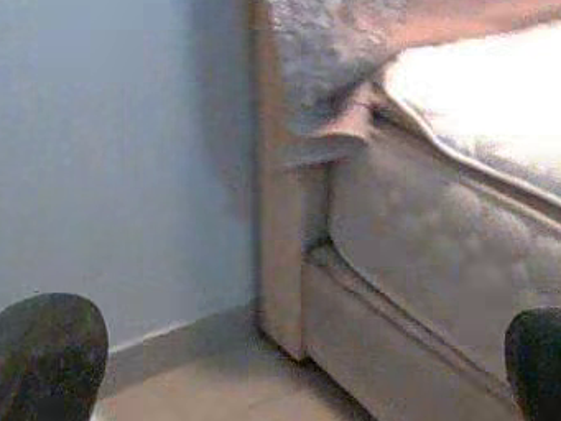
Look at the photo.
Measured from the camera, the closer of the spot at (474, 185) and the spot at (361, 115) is the spot at (474, 185).
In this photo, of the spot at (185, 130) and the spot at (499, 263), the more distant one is the spot at (185, 130).
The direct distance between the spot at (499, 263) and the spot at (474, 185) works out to ninety-seven millimetres.
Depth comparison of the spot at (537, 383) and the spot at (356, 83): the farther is the spot at (356, 83).
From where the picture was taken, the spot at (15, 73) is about eight hundred ninety-seven millimetres away.
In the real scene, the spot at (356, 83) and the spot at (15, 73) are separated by four hundred fifty-eight millimetres, point to point.
